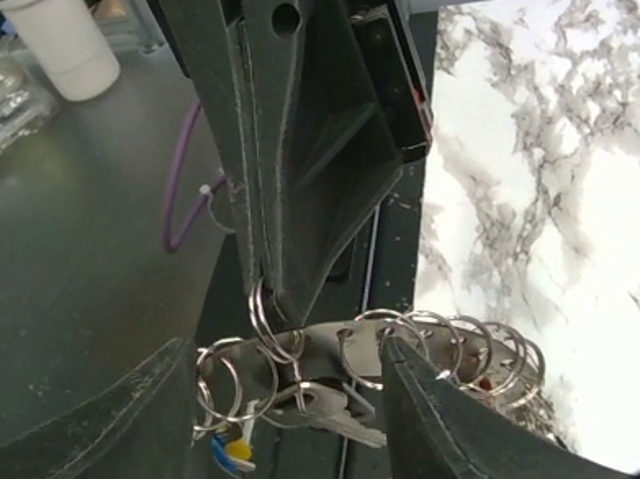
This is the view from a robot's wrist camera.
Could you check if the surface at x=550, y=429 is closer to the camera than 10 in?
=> no
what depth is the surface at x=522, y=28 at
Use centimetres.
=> 62.5 cm
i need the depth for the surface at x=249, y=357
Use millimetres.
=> 168 mm
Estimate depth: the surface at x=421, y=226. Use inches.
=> 19.8 in
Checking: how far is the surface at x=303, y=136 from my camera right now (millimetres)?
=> 184 mm
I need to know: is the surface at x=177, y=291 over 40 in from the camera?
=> no
